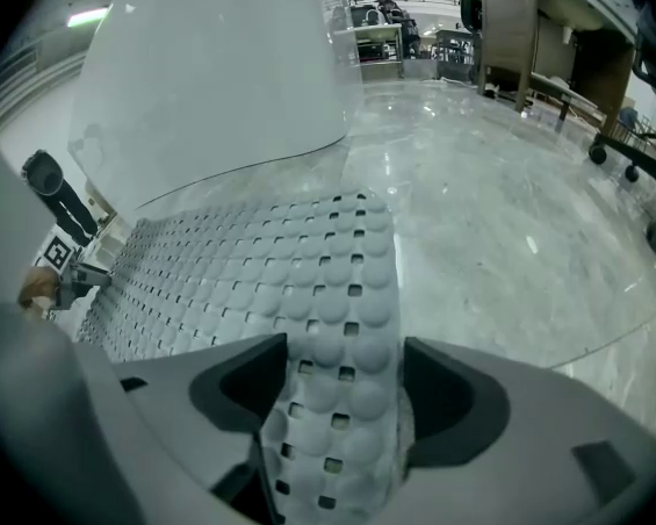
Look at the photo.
The distance from the camera to the surface at x=243, y=153 is 33.1 cm.
The distance from the camera to the surface at x=387, y=127 is 32.7 cm.
The distance from the camera to the surface at x=218, y=174 is 39.0 cm.
The distance from the camera to the surface at x=398, y=205 is 18.2 cm.
The distance from the camera to the surface at x=427, y=150 is 23.6 cm.
The distance from the camera to the surface at x=477, y=181 is 17.2 cm.
A straight line from the surface at x=387, y=127 to the surface at x=398, y=205 would be 29.4 cm long.
